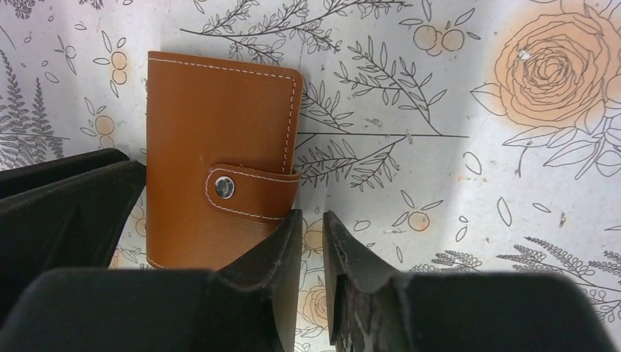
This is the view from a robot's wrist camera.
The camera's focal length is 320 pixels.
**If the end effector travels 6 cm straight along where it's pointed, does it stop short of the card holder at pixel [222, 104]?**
no

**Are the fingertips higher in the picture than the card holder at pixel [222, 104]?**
no

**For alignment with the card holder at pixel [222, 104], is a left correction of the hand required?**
yes

